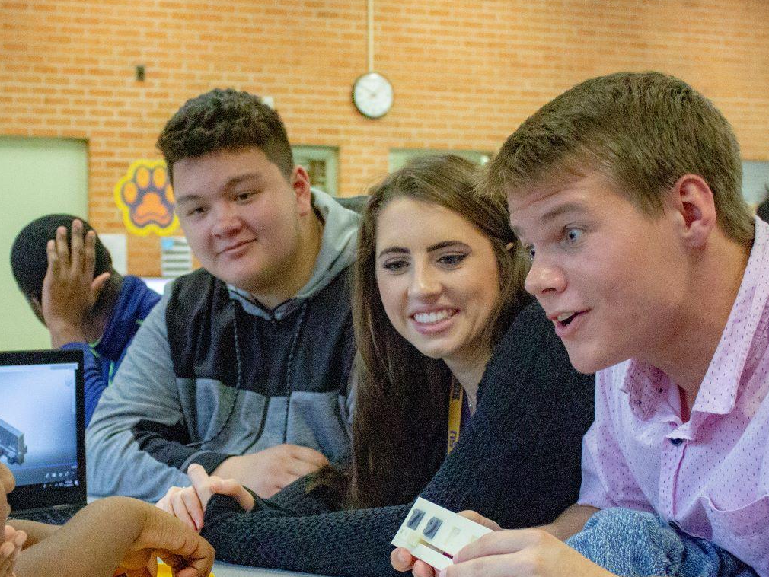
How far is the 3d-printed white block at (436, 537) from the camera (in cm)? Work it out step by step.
Endpoints: (415, 501), (479, 537)
Physical size ≈ 9.4 cm
Size in pixels = √((479 − 415)² + (537 − 501)²) = 73 px
Focal length ≈ 1090 px
Distance = focal length × physical size / size in pixels = 1090 × 9.4 / 73 = 140.4 cm
